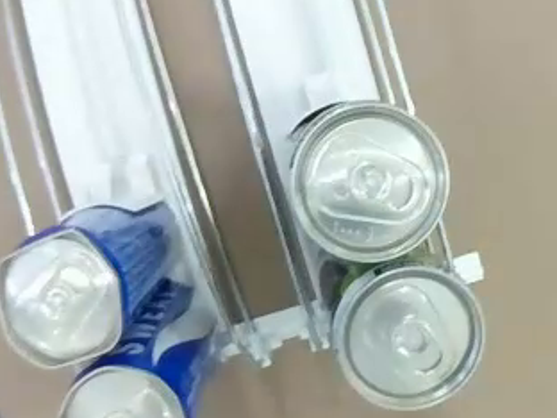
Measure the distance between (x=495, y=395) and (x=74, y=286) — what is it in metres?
0.27

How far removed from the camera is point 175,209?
361 mm

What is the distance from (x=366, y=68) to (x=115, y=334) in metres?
0.20

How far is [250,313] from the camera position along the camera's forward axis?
37.2 cm

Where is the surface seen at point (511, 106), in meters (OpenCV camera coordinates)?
(0.134, -0.063, 0.359)

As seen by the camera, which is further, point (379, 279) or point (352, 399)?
point (352, 399)

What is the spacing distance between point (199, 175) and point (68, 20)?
12.0 cm

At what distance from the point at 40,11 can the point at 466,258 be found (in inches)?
11.44

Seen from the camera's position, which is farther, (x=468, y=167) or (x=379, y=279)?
(x=468, y=167)

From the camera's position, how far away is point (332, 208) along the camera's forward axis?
0.22 m

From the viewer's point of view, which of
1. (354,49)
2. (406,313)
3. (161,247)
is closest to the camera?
(406,313)

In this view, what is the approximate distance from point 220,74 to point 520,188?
18.6 cm

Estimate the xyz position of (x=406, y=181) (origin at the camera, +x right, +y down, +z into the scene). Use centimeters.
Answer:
(4.3, -1.0, 21.7)

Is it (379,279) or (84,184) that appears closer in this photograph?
(379,279)

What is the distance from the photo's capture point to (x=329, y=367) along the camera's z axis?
37.7cm

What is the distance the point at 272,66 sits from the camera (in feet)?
1.16

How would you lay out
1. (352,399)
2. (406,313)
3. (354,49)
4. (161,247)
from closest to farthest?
1. (406,313)
2. (161,247)
3. (354,49)
4. (352,399)

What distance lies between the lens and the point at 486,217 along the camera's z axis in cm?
36.6

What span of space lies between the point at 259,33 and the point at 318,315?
163 mm

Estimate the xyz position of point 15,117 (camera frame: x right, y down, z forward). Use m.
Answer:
(-0.157, -0.058, 0.363)

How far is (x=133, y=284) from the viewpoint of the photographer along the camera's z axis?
0.802 feet

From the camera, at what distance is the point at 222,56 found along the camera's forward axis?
356 mm

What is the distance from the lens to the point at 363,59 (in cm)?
35.2
